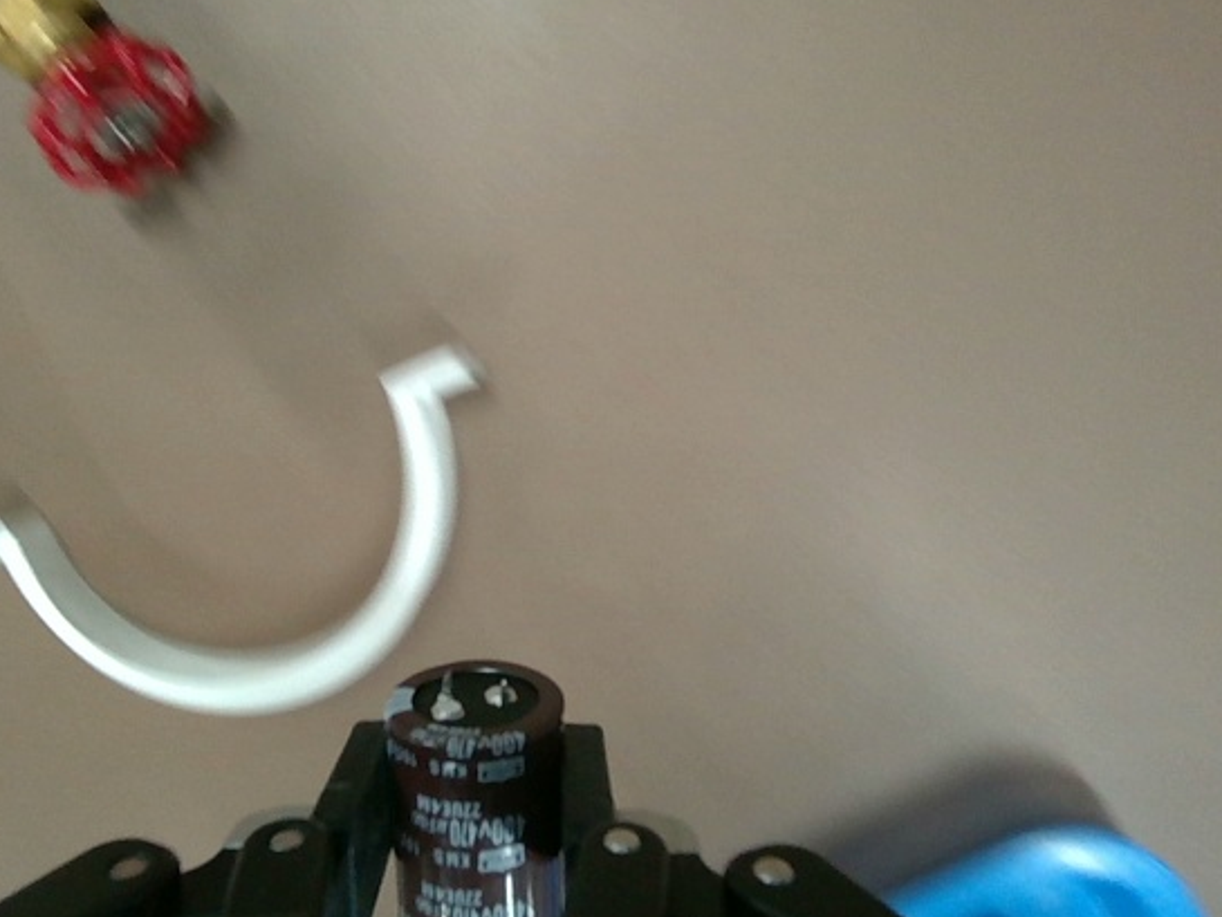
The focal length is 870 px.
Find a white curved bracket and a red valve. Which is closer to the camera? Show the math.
White curved bracket: pixel (180, 673), depth ≈ 31.4 cm
Red valve: pixel (115, 119), depth ≈ 25.4 cm
Comparison: 25.4 < 31.4
Closer: red valve
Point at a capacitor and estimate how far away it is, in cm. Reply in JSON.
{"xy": [474, 725], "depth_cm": 14.0}
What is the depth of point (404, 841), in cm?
14.4
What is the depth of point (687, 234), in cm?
28.2
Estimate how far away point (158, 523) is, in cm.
32.0
